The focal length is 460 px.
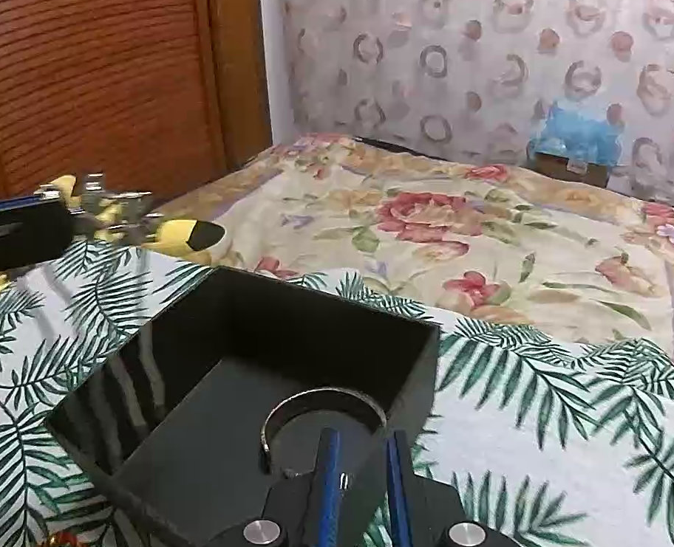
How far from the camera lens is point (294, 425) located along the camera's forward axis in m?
0.22

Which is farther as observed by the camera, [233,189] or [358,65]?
[358,65]

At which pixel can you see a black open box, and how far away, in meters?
(248,382), 0.246 meters

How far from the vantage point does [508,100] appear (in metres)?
1.75

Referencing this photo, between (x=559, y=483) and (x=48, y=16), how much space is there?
3.786ft

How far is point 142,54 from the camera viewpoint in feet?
3.31

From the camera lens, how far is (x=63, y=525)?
0.17 meters

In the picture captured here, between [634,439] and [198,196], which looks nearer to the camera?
[634,439]

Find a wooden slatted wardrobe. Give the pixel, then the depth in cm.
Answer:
[71,21], 79.4 cm

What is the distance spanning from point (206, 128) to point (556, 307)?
107.3cm

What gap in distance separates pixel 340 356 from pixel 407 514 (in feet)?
0.46

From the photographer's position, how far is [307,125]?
2.30 metres

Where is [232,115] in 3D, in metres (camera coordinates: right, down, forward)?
(-0.331, -0.505, 1.358)

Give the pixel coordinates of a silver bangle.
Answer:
(319, 401)

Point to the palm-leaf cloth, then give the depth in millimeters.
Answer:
(588, 427), 199 millimeters

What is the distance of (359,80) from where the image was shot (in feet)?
6.67

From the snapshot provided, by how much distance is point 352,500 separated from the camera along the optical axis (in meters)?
0.14

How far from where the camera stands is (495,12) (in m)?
1.58

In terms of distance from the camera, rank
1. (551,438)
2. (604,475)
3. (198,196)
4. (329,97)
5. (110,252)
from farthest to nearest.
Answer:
(329,97) > (198,196) > (110,252) > (551,438) > (604,475)

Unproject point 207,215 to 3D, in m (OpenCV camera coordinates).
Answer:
(-0.293, -0.135, 1.001)

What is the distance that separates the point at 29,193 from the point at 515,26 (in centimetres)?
178.0
